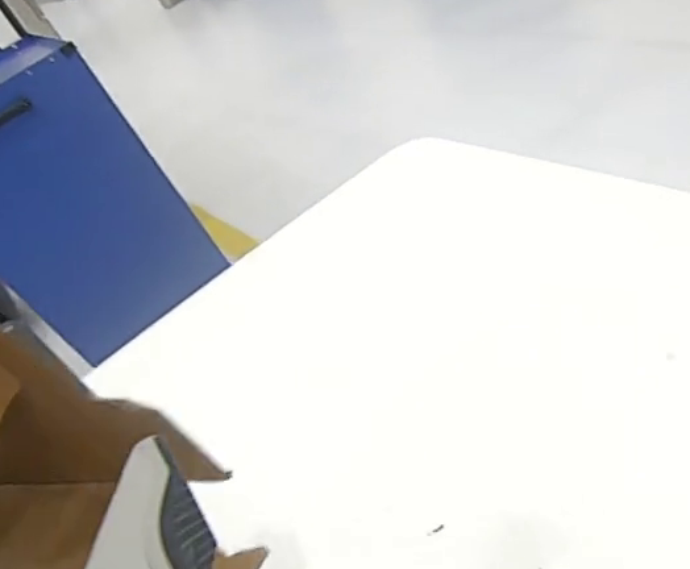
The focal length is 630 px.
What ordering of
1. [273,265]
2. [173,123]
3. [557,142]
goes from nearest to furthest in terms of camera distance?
[273,265], [557,142], [173,123]

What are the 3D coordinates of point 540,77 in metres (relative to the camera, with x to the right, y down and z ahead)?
(0.788, -0.834, 2.539)

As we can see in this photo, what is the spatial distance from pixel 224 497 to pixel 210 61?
443.0 cm

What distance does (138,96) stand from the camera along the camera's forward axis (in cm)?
454.1

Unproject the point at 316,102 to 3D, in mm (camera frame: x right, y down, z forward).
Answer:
(-98, -875, 3231)

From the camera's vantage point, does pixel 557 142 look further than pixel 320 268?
Yes

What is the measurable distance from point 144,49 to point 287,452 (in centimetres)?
557.3

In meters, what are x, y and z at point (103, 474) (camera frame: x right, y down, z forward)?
(-0.070, 0.054, 0.192)

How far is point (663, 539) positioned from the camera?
1.053 ft

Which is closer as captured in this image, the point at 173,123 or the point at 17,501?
the point at 17,501

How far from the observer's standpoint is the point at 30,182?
1406mm

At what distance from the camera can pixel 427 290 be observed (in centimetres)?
60.3

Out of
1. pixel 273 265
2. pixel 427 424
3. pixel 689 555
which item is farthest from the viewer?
pixel 273 265

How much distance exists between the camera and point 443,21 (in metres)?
3.531

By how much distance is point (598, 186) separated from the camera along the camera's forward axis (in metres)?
0.625

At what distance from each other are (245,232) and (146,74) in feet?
9.630

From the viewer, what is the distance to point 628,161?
1829mm

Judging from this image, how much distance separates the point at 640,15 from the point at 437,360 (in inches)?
106.95

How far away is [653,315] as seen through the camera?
1.508ft

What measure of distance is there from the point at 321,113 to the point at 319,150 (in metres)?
0.408

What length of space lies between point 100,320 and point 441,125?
1520 millimetres

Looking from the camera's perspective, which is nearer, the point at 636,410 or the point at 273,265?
the point at 636,410

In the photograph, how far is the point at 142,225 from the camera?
1.521m
